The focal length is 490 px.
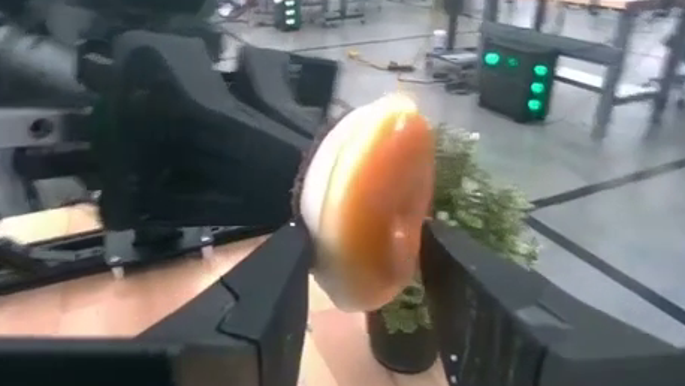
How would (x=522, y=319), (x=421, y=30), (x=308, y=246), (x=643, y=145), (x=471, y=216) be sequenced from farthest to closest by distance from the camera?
(x=421, y=30) → (x=643, y=145) → (x=471, y=216) → (x=308, y=246) → (x=522, y=319)

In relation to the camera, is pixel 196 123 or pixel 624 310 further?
pixel 624 310

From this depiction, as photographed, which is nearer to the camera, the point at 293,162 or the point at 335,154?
the point at 335,154

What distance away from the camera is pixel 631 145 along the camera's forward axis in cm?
324.9

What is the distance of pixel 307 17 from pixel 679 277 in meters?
4.059

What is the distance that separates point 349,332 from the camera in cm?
50.3

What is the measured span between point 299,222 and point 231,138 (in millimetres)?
48

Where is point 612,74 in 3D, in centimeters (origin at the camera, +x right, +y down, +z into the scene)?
(181.7, -80.6, 334.1)

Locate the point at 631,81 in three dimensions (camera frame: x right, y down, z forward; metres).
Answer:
(2.204, -0.855, 3.788)

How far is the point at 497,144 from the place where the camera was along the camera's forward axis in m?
3.263

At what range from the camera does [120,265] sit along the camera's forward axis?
572mm

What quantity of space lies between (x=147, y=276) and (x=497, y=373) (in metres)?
0.570

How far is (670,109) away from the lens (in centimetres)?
385.4

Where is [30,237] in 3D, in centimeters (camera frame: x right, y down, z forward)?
(-41.1, 5.8, 61.6)

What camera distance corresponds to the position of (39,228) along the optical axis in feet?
2.073

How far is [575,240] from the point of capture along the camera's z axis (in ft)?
7.576

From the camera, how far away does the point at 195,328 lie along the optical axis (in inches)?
2.40

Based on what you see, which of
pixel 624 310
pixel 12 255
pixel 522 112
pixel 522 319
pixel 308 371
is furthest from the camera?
pixel 522 112

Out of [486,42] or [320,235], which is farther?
[486,42]

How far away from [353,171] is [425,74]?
4.478 metres

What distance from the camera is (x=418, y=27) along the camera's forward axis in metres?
5.016

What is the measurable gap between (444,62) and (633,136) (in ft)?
5.258

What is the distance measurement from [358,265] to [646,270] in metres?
2.406
